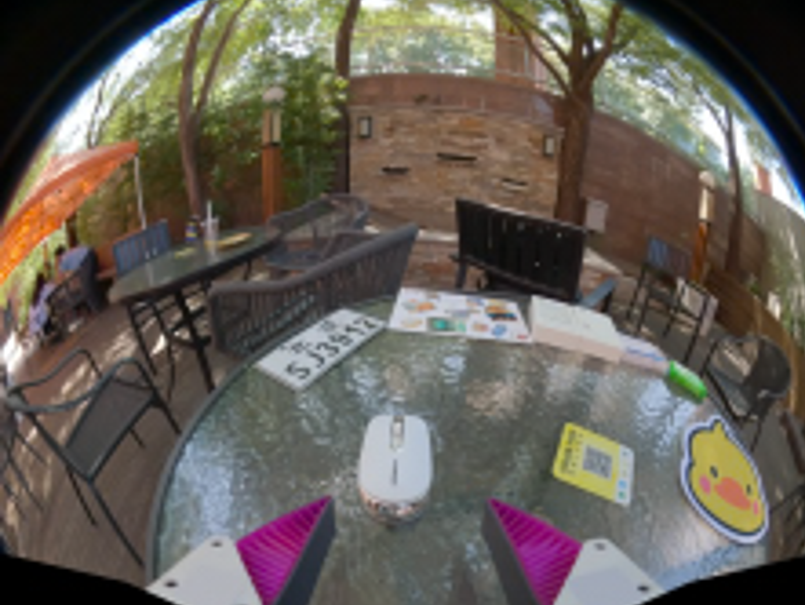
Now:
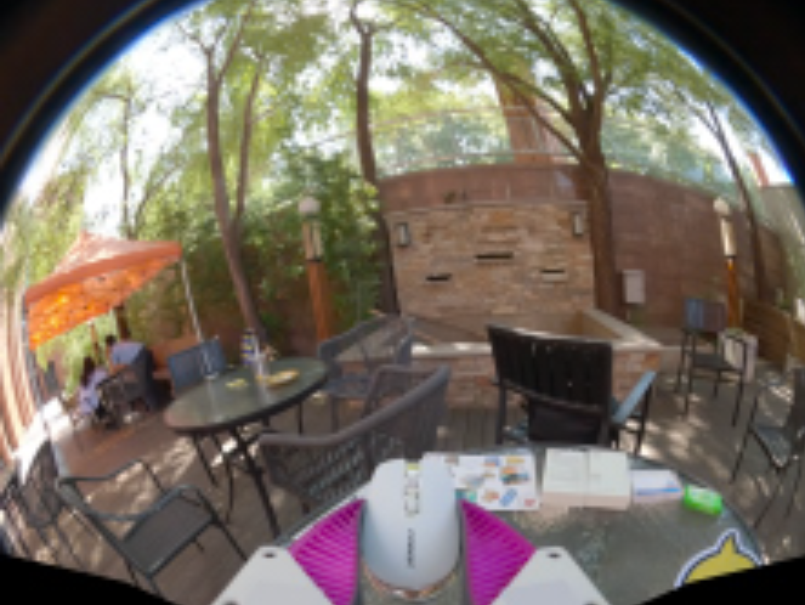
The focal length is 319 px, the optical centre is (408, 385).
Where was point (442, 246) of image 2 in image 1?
[404, 141]
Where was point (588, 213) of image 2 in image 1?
[562, 139]
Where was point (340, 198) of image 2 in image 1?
[307, 90]
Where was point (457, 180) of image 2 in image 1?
[430, 85]
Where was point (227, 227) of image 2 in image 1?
[186, 120]
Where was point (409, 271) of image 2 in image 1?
[366, 161]
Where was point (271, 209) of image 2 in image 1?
[234, 101]
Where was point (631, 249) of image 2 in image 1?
[600, 182]
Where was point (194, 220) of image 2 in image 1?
[154, 118]
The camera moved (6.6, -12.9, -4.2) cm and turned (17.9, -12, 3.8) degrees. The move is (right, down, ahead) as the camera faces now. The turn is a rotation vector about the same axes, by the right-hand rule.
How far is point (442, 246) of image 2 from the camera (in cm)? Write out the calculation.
In image 1: (404, 141)
Lens distortion: too large to triangulate
Depth by eye ≈ 372.2 cm
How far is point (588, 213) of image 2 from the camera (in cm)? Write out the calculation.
In image 1: (562, 139)
Lens distortion: too large to triangulate
Depth by eye ≈ 309.5 cm
